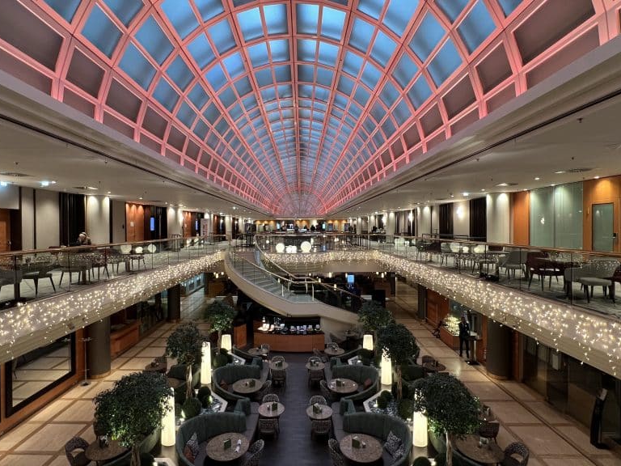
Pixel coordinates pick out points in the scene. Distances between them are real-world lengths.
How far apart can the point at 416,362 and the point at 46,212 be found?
19196mm

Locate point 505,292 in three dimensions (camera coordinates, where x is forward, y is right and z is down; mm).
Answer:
(9880, 5270, 1608)

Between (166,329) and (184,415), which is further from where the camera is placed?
(166,329)

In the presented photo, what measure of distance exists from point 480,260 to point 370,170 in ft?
58.6

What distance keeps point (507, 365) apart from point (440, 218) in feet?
58.3

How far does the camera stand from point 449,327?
1938 cm

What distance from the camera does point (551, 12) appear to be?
7.46 meters

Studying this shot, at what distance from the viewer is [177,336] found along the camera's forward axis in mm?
11333

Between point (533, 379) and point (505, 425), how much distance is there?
3619 millimetres

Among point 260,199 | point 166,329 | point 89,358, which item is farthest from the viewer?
point 260,199

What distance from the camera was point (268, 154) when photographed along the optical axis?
125ft

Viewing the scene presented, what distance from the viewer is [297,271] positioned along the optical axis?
24.4 metres

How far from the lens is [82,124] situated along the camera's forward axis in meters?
7.41

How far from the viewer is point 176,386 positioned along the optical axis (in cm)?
1238

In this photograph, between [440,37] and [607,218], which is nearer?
[440,37]

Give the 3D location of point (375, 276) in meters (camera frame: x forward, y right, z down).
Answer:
(33.07, 5.92, 3.97)

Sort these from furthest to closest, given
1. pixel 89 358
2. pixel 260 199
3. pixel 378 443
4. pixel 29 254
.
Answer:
pixel 260 199
pixel 89 358
pixel 378 443
pixel 29 254

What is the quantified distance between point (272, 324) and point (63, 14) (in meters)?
17.0

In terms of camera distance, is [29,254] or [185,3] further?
[185,3]

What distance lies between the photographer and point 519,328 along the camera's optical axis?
897cm

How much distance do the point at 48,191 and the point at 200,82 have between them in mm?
9313

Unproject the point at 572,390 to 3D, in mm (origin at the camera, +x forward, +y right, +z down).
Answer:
(11909, 8460, 5098)

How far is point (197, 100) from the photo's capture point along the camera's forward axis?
17577 mm
